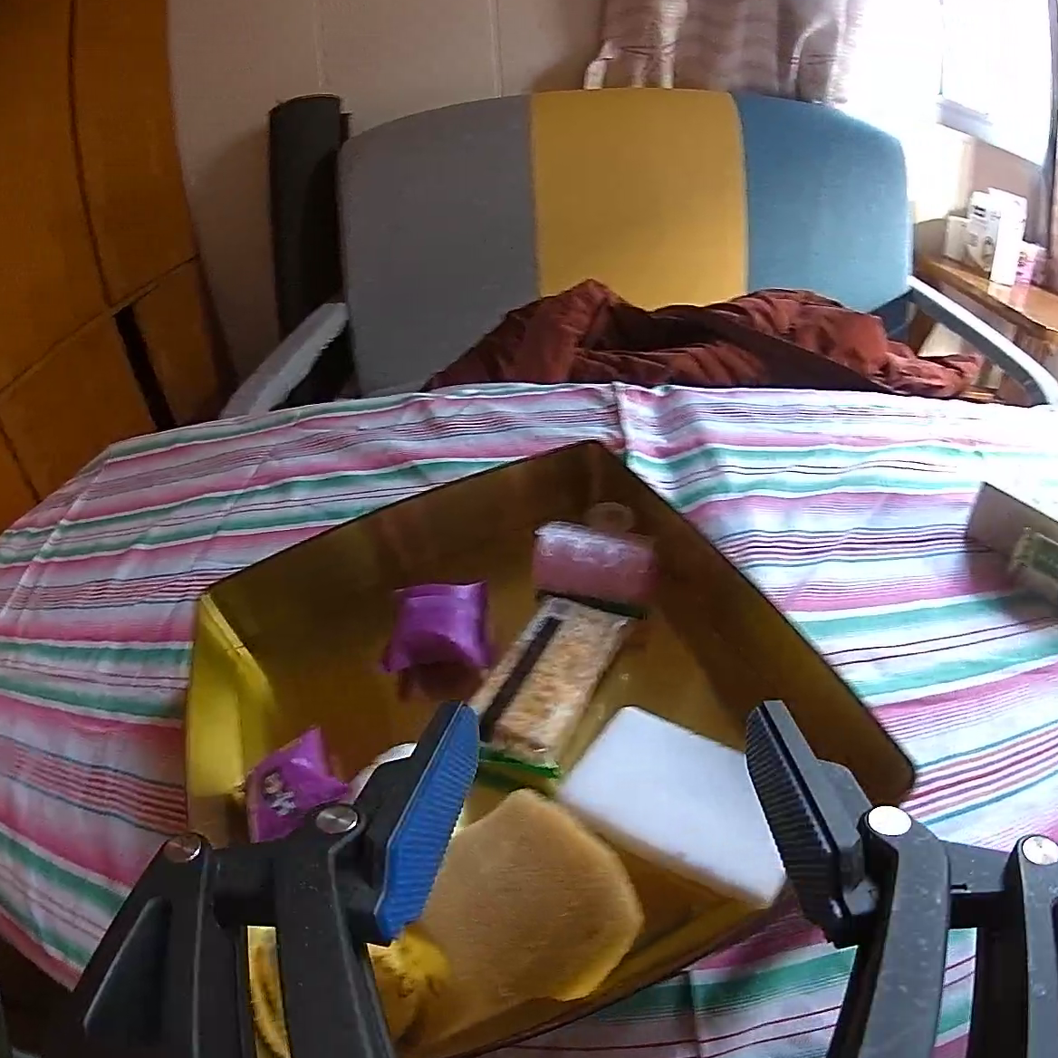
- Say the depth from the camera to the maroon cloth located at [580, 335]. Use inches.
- ~24.1in
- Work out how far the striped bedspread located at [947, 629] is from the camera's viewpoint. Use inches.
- ~11.6in
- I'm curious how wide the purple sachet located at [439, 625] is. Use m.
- ~0.049m
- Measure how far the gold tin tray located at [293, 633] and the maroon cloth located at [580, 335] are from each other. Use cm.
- ~46.3cm
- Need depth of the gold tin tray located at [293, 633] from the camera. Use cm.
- ~30.6cm
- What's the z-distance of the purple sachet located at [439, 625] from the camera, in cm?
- ~27.2cm
